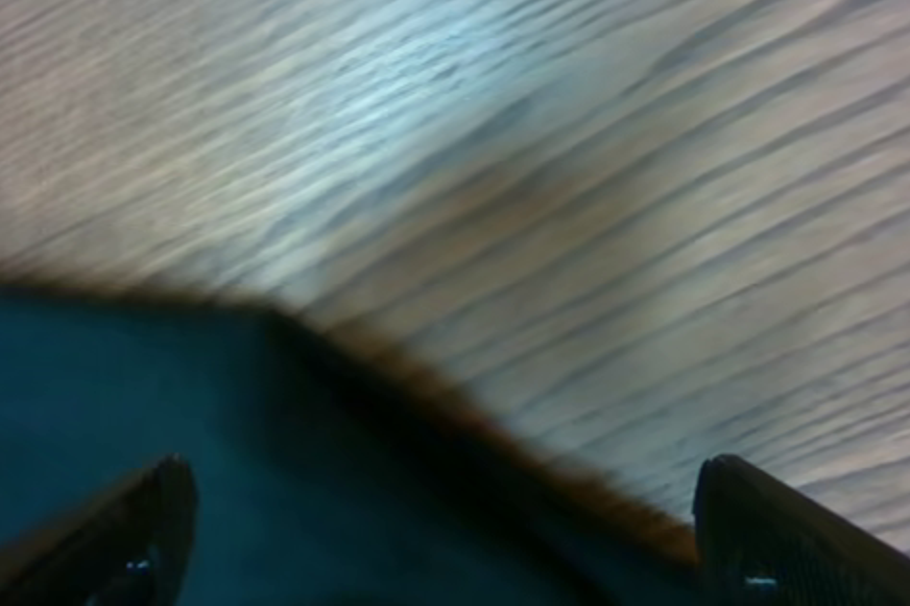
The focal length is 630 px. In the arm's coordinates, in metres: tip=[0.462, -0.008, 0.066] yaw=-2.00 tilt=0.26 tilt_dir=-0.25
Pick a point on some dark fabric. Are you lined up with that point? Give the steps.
Dark fabric: at (16, 394)
Going straight down, the gripper lands at: (457, 344)
Gap right in the picture ≈ -0.128 m
Gap up in the picture ≈ -0.019 m
Picture right, in the arm's axes = (cos(yaw), sin(yaw)) = (cos(-2.00), sin(-2.00)) = (-0.416, -0.909)
Picture up, in the arm's axes = (-sin(yaw), cos(yaw)) = (0.909, -0.416)
Move = gap right × picture right + gap up × picture up = -0.128 × (-0.416, -0.909) + (-0.019) × (0.909, -0.416) = (0.036, 0.124) m
Target = tip + move = (0.462, -0.008) + (0.036, 0.124) = (0.498, 0.116) m
Distance to move = √(0.036² + 0.124²) = 0.129 m
Lined up (within 0.02 m)? 0.129 ≥ 0.02, so no
